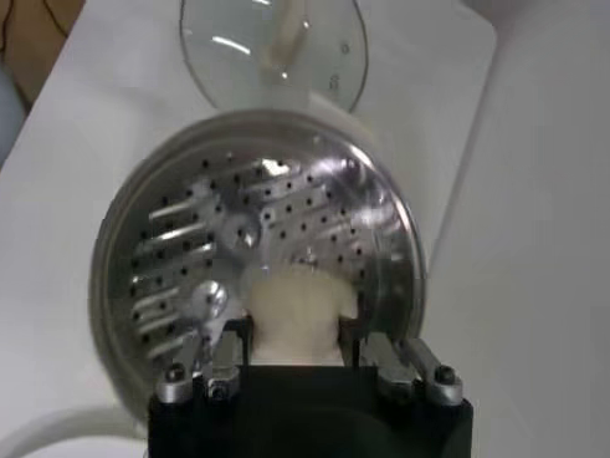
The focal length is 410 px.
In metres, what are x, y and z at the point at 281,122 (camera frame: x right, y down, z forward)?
(-0.021, -0.093, 0.357)

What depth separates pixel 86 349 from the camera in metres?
0.474

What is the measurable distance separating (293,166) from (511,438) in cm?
37.0

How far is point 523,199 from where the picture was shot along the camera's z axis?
1.849 ft

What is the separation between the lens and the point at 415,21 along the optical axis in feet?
2.213

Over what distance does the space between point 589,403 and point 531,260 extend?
0.567 ft

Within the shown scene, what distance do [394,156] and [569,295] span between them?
304 mm

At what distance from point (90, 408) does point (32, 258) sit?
0.194m

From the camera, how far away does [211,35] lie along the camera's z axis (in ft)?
1.801

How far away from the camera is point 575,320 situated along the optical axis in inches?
17.23

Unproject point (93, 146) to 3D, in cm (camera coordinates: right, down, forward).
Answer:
(-26.4, -10.3, 48.9)

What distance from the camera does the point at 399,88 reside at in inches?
25.86

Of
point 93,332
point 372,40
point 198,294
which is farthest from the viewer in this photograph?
point 372,40

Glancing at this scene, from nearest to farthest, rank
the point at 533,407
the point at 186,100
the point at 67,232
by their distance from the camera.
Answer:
1. the point at 533,407
2. the point at 67,232
3. the point at 186,100

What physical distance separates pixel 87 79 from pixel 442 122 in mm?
535

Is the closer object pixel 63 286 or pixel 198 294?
pixel 198 294

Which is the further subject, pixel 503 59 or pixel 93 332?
pixel 503 59

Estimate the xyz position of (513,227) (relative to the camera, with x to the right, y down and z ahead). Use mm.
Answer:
(276, -2, 559)

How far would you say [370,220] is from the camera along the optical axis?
423mm

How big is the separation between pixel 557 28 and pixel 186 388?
753mm

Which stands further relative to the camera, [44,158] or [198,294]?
[44,158]

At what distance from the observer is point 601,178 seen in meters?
0.479

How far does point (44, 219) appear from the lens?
0.465m
